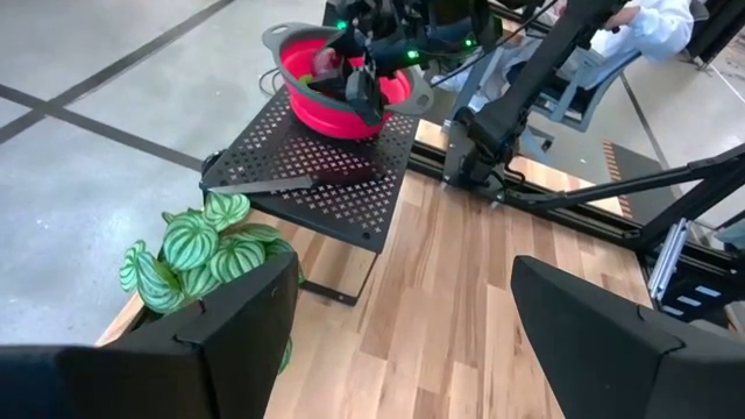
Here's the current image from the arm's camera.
In the approach direction, what's the distance between the fingertips and the green leaf @ (226, 208) in mm? Digits only. 276
